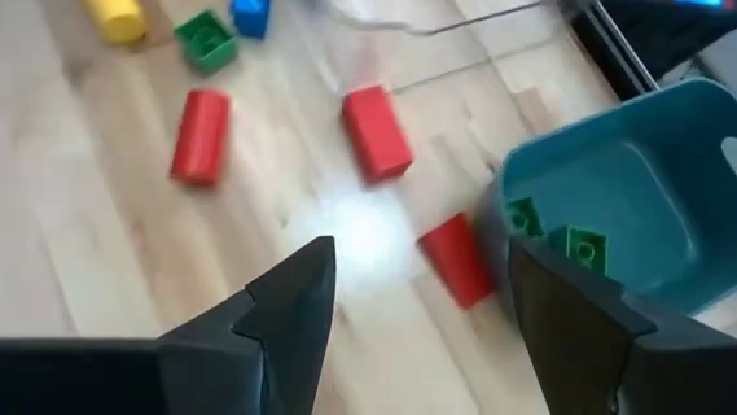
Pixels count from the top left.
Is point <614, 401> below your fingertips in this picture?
Yes.
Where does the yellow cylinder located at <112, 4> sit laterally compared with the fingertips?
Left by 19.6 centimeters.
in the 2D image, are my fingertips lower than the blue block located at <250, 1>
Yes.
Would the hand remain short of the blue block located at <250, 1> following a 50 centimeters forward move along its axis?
No.
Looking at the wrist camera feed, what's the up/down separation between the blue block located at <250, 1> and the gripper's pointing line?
Up by 7.0 centimeters.
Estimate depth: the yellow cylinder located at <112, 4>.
Approximately 28.7 centimeters.
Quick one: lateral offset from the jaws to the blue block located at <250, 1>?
Left by 10.4 centimeters.
